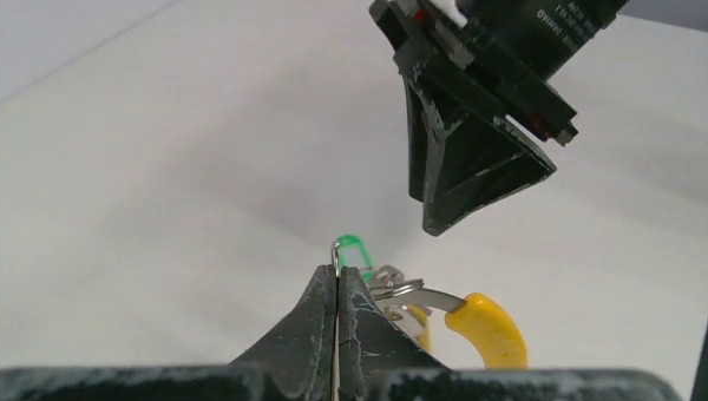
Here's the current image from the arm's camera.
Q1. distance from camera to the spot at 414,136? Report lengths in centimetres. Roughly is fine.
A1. 29

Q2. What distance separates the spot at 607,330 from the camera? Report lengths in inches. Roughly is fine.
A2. 13

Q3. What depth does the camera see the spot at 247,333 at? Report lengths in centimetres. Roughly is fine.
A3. 35

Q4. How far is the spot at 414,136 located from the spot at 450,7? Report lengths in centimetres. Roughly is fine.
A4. 9

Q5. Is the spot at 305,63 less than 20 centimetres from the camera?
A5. No.

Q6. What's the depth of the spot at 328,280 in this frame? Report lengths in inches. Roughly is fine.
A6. 5

